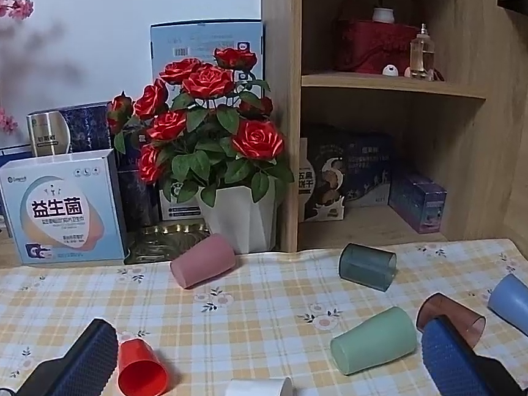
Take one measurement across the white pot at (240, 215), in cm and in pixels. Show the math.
Actual size ~ 13.3 cm
Edges: (209, 227), (275, 213)
Size in the image = sqrt((275 - 209)**2 + (227 - 213)**2) = 67 px
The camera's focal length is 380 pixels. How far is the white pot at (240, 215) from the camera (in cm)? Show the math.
Depth = focal length * actual size / size in the image = 380 * 13.3 / 67 = 75.4 cm
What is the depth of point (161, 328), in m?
0.56
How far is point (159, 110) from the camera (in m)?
0.59
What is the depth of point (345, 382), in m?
0.46
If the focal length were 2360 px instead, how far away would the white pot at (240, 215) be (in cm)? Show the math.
Depth = focal length * actual size / size in the image = 2360 * 13.3 / 67 = 468.5 cm
